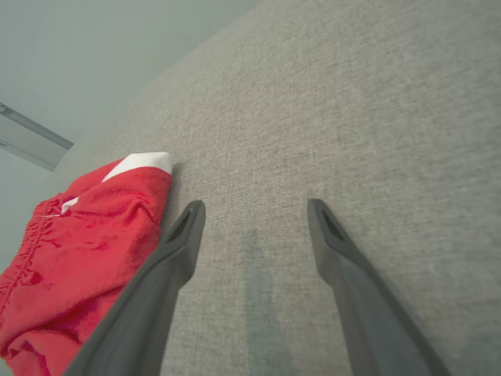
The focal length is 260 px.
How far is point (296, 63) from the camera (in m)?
0.155
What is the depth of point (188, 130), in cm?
20.2
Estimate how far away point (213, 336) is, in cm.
11.3
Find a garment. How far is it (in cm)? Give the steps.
Pixel: (92, 231)
Edge pixels: (0, 356), (150, 153)
Apparent size = sqrt((150 - 0)**2 + (356 - 153)**2) = 252 px
True size ~ 16.4 cm
Distance = focal length * true size / apparent size = 260 * 16.4 / 252 = 16.9 cm
